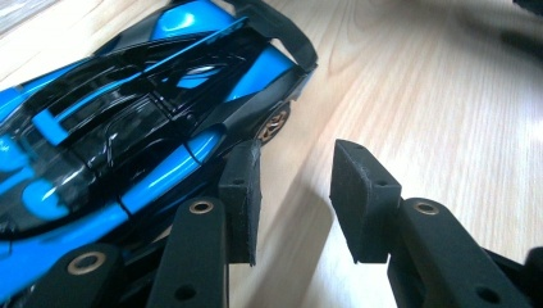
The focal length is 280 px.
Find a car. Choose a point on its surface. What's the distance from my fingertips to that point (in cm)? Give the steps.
Where the fingertips would meet: at (296, 170), depth ≈ 11.2 cm
Car: at (123, 127), depth ≈ 7.3 cm
Forward = object depth − fingertip depth = 7.3 − 11.2 = -3.9 cm
Right of the fingertips ≈ -5.0 cm
Down from the fingertips ≈ -1.3 cm
Straight-line distance = √(forward² + right² + down²) = √((-3.9)² + (-5.0)² + (-1.3)²) = 6.5 cm
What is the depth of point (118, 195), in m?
0.07
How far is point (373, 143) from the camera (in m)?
0.13
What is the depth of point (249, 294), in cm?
9.4
